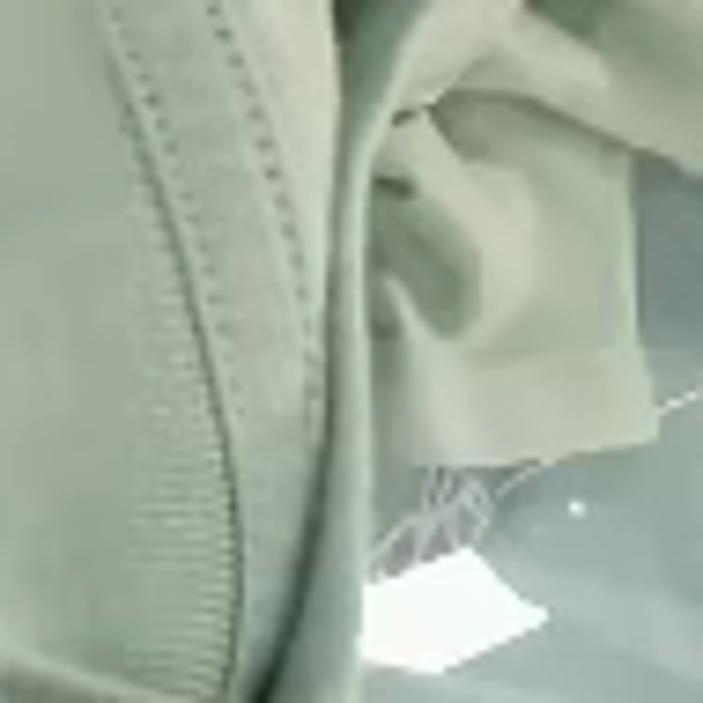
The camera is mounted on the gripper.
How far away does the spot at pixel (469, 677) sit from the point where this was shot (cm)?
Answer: 35.1 centimeters
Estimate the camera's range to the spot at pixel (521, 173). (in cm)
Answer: 32.3 centimeters
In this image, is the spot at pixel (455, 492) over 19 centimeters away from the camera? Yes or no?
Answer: Yes
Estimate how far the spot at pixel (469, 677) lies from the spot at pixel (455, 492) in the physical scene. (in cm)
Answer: 3.9 centimeters
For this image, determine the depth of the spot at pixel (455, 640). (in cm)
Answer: 34.6 centimeters
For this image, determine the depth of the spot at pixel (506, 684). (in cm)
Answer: 35.8 centimeters
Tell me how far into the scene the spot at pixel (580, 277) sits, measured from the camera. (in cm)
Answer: 33.3 centimeters
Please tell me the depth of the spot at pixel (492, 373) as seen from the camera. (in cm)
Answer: 32.3 centimeters
